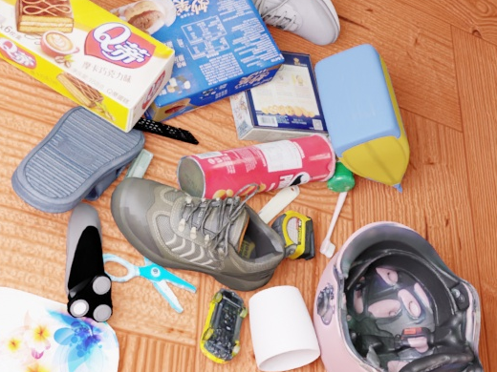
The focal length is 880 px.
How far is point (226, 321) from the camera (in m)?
1.092
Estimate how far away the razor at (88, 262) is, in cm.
103.8
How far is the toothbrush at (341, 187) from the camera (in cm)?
131.5
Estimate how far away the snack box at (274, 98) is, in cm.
132.5
